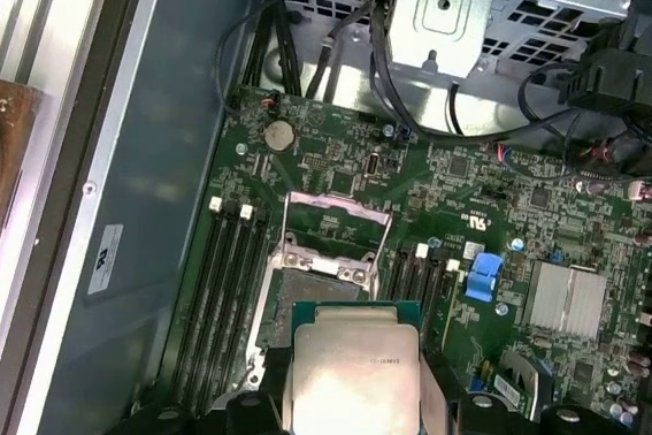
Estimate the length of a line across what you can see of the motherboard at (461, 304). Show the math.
Physical span ≈ 30.1 cm
Edge pixels: (192, 242), (634, 345)
Span in the image = sqrt((634 - 192)^2 + (345 - 242)^2) = 454 px
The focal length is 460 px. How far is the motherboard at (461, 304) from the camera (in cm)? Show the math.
Distance = focal length * physical span / span in the image = 460 * 30.1 / 454 = 30.5 cm
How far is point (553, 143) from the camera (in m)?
0.322
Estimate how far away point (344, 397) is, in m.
0.149
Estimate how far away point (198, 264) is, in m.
0.306
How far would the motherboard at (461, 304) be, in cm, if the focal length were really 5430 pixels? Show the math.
Distance = focal length * physical span / span in the image = 5430 * 30.1 / 454 = 360.0 cm
